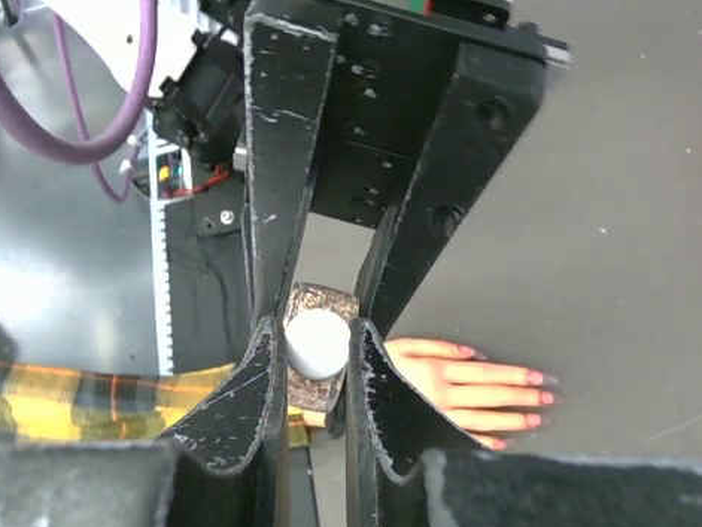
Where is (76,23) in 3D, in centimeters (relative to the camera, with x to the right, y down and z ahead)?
(-18.8, -16.5, 39.0)

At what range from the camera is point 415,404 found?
3.65 inches

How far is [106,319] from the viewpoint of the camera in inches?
22.07

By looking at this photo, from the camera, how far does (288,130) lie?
0.485 ft

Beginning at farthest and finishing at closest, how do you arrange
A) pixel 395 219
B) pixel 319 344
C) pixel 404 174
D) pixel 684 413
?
pixel 684 413
pixel 404 174
pixel 395 219
pixel 319 344

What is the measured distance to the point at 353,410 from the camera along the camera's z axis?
9.2cm

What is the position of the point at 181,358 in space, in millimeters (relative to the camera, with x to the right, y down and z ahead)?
(-156, 87, 534)

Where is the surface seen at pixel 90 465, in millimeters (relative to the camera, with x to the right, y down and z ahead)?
(-15, 12, 33)

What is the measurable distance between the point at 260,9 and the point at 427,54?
0.136 feet

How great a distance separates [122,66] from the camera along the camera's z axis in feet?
1.390

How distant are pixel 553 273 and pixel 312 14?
42.3 centimetres

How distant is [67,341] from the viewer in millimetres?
560

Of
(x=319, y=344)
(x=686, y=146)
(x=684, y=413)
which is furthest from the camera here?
(x=686, y=146)

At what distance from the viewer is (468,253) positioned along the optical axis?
0.524 metres

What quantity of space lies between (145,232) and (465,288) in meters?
0.319

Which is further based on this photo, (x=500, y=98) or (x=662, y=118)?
(x=662, y=118)

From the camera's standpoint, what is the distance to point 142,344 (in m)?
0.547

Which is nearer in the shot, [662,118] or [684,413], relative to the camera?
[684,413]

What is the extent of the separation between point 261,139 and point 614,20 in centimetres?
54.5

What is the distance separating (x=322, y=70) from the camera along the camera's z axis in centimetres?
13.5

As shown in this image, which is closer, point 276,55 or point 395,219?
point 276,55

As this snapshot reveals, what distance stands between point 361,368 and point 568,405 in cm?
41.4

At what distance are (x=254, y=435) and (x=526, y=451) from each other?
43.6 centimetres
